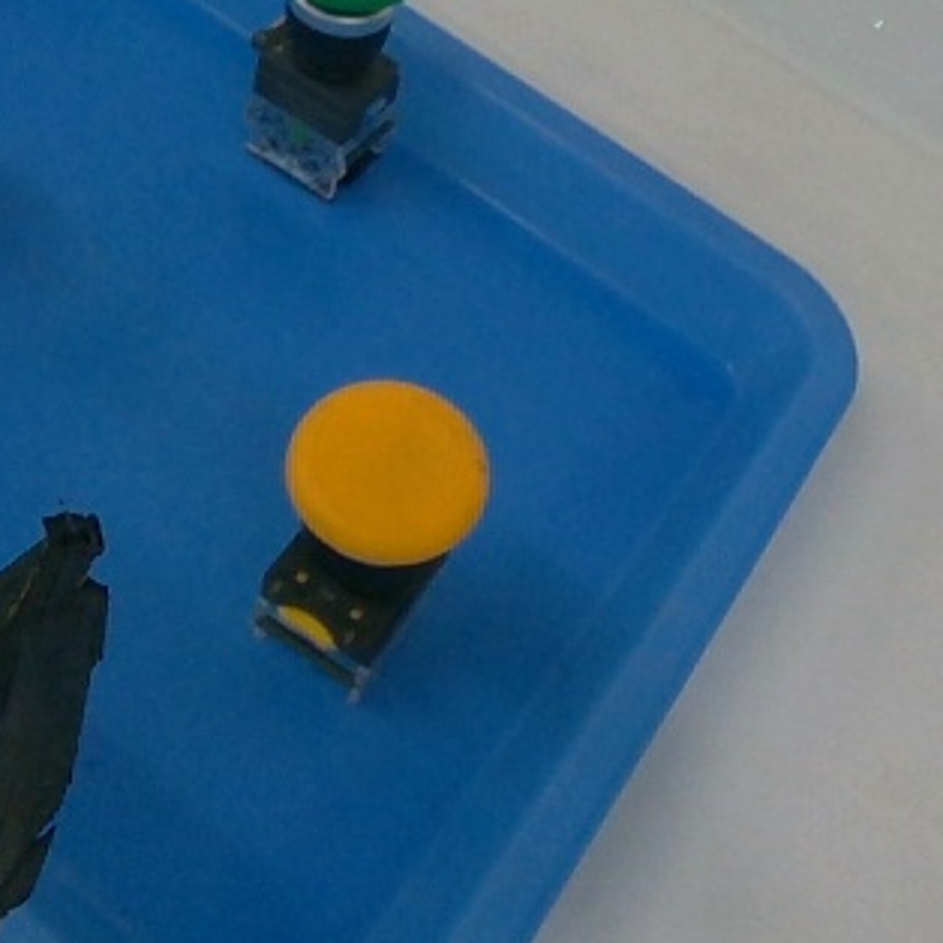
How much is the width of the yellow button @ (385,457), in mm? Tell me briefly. That'd be about 38 millimeters.
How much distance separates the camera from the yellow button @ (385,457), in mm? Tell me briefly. Approximately 222 millimeters.
